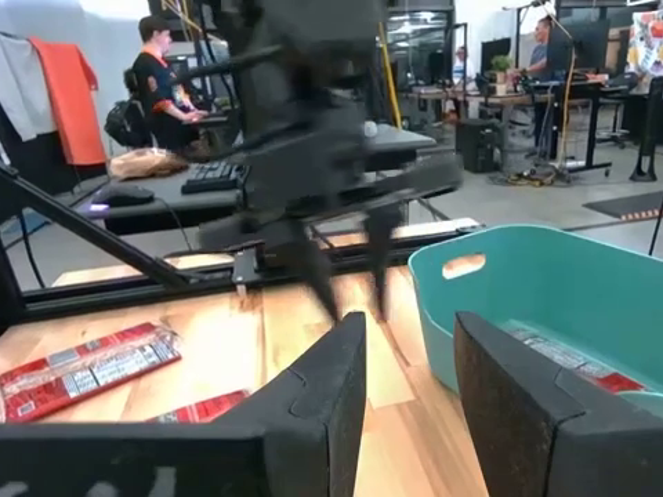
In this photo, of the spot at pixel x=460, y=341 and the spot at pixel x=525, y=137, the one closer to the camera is the spot at pixel x=460, y=341.
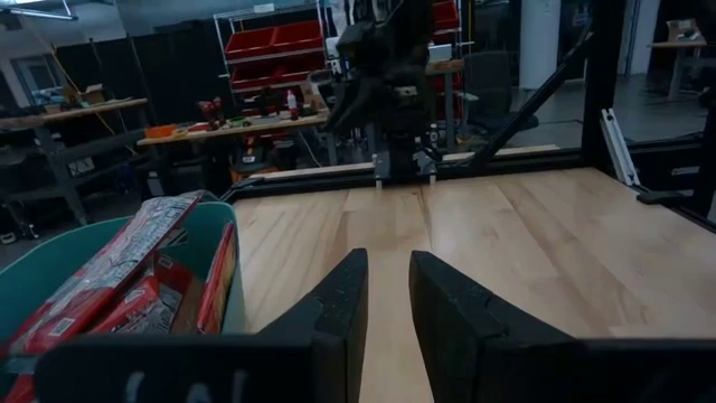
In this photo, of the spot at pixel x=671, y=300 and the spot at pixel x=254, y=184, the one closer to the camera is the spot at pixel x=671, y=300.
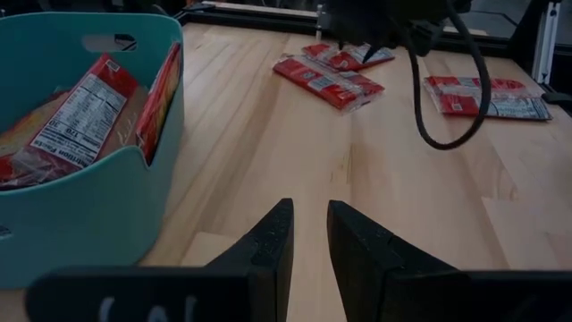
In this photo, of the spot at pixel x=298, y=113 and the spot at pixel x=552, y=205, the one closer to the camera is the spot at pixel x=552, y=205.
